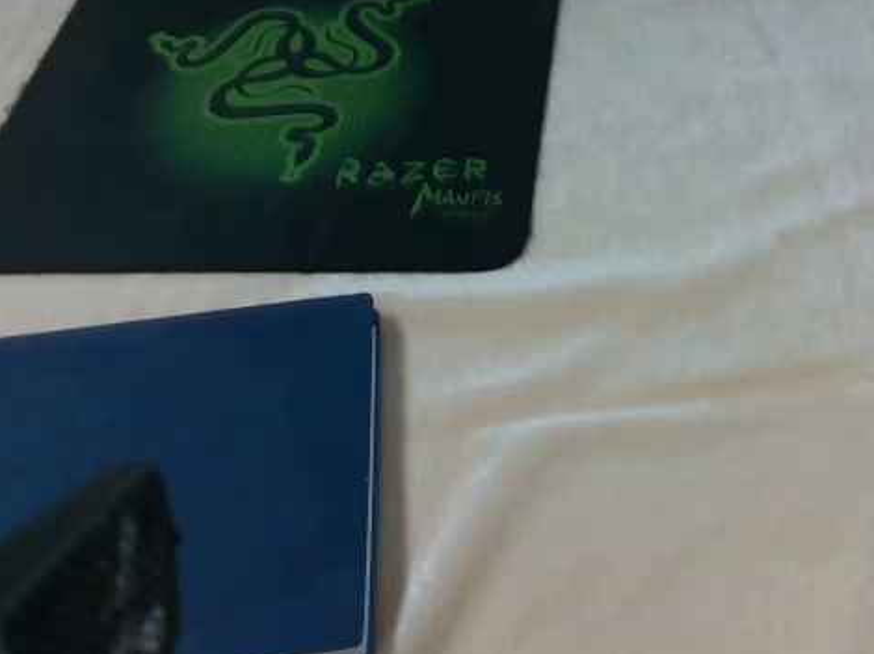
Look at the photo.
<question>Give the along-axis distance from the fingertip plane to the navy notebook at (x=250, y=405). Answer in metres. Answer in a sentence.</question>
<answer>To be level with the navy notebook at (x=250, y=405), the gripper must still advance 0.279 metres.</answer>
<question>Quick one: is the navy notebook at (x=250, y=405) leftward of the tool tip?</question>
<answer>Yes.</answer>
